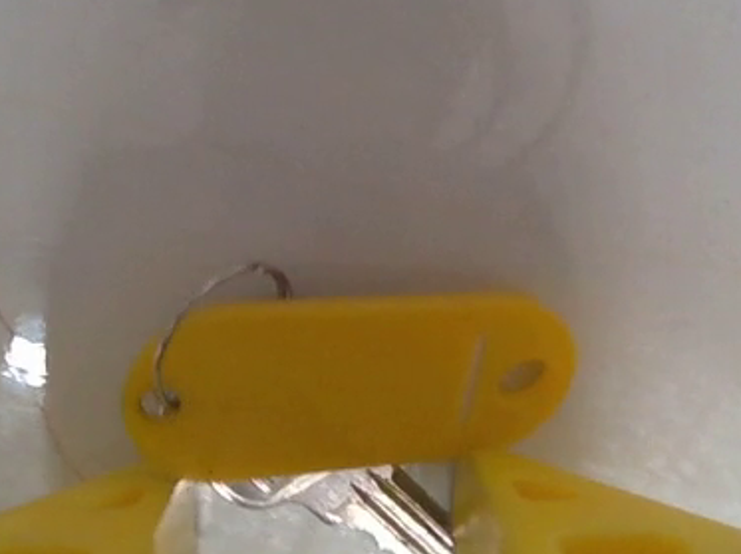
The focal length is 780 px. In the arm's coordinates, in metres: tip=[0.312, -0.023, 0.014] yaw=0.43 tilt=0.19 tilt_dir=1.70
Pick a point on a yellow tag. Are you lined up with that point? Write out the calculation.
Yellow tag: pixel (291, 388)
Where the gripper would land: (330, 490)
Offset right in the picture: about -0.005 m
Offset up in the picture: about 0.019 m
Picture right, in the arm's axes = (cos(yaw), sin(yaw)) = (cos(0.43), sin(0.43)) = (0.909, 0.417)
Picture up, in the arm's axes = (-sin(yaw), cos(yaw)) = (-0.417, 0.909)
Move = offset right * picture right + offset up * picture up = -0.005 * (0.909, 0.417) + 0.019 * (-0.417, 0.909) = (-0.012, 0.015) m
New position = tip + move = (0.312, -0.023) + (-0.012, 0.015) = (0.300, -0.008) m
Length of the move = sqrt((-0.012)^2 + 0.015^2) = 0.019 m
Lined up (within 0.02 m)? 0.019 < 0.02, so yes
